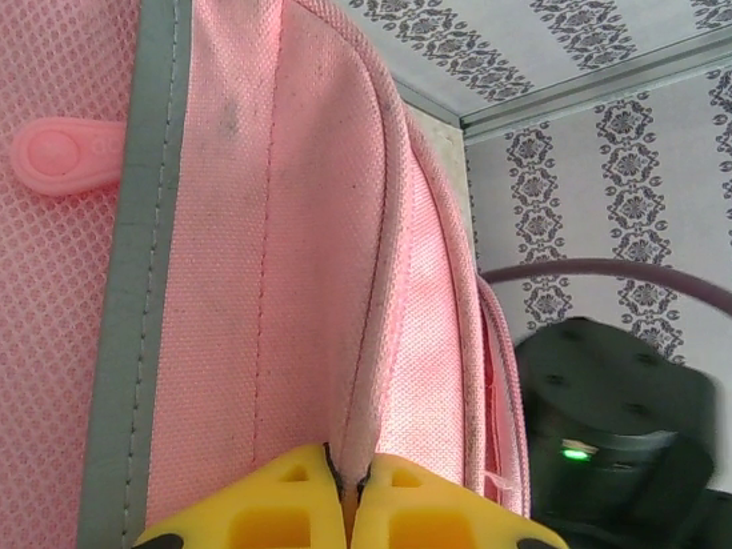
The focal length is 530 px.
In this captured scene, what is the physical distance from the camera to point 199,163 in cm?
10.3

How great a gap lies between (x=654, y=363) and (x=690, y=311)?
1.927 feet

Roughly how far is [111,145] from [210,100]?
0.021 meters

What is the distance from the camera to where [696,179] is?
688mm

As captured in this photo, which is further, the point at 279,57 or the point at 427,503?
the point at 279,57

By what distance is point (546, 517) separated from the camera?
7.74 inches

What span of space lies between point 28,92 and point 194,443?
0.075 metres

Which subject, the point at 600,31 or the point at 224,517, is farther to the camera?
the point at 600,31

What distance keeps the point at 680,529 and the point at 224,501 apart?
0.190 metres

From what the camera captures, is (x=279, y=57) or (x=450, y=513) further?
(x=279, y=57)

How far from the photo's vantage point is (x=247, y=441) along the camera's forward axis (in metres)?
0.100

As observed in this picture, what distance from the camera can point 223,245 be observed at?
4.12 inches

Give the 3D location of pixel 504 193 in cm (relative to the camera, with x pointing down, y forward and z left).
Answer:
(-12.7, 83.8, -21.8)

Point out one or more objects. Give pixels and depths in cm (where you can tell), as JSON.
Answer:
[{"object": "pink mesh panel", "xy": [8, 339]}, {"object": "large pink fabric backpack", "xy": [262, 259], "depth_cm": 10.8}, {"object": "grey trim band", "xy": [128, 299]}]

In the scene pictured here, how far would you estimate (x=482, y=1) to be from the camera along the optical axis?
0.554 metres

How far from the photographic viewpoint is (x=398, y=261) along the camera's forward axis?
3.68 inches

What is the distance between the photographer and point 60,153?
0.097 meters

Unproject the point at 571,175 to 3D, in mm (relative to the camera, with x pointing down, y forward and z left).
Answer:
(-145, 780, -300)
